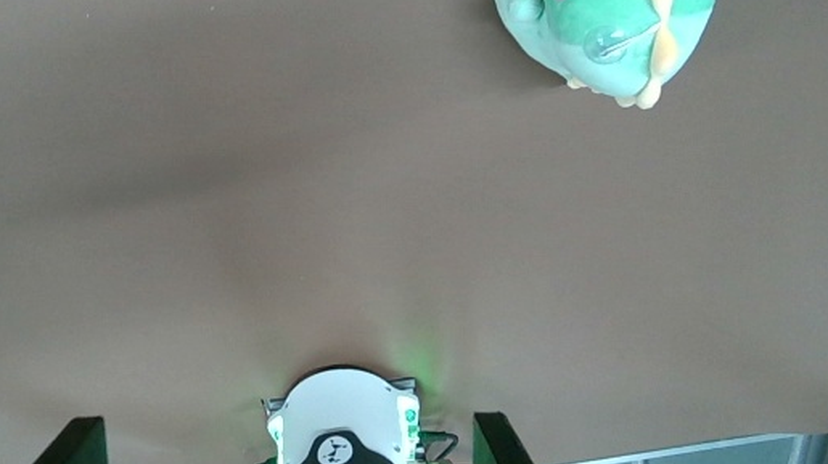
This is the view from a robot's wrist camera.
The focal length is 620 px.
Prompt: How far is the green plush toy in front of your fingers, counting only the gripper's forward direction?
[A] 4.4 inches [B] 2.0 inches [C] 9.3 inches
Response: C

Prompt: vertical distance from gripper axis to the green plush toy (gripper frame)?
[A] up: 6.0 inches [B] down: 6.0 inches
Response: A

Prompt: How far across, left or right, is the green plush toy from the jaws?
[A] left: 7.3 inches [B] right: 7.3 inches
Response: B

